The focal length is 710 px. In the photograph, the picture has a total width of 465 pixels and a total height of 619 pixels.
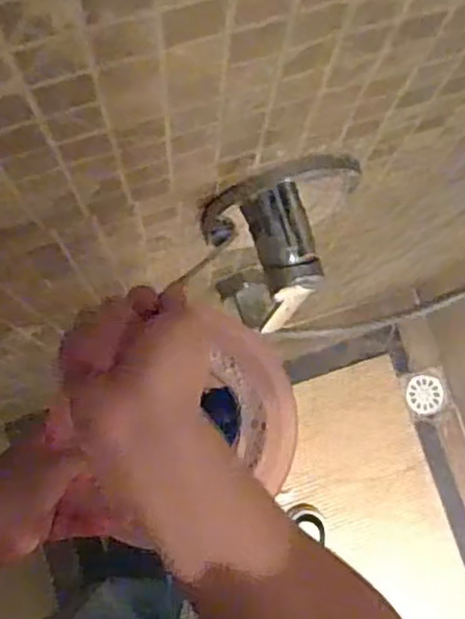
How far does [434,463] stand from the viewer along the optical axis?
1.514 m

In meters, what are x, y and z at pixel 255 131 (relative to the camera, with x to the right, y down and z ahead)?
(0.014, -0.099, 0.410)

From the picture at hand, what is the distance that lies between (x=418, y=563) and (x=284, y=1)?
142.7cm

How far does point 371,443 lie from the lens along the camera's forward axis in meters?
1.490

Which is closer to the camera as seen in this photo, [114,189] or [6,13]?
[6,13]

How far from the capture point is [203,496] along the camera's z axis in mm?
398

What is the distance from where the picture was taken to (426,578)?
148.5 centimetres

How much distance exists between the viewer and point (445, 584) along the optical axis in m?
1.487

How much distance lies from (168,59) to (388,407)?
1291 millimetres

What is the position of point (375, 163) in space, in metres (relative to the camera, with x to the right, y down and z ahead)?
(0.108, -0.107, 0.534)

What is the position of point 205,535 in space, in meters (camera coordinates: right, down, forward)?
(-0.015, 0.128, 0.390)

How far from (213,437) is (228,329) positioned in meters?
0.201

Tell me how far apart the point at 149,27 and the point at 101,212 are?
191mm

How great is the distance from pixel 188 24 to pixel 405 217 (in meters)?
0.515

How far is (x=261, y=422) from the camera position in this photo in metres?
0.625

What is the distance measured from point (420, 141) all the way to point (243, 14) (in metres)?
0.274

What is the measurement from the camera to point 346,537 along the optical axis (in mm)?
1449

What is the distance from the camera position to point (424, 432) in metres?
1.521

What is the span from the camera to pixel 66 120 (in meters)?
0.326
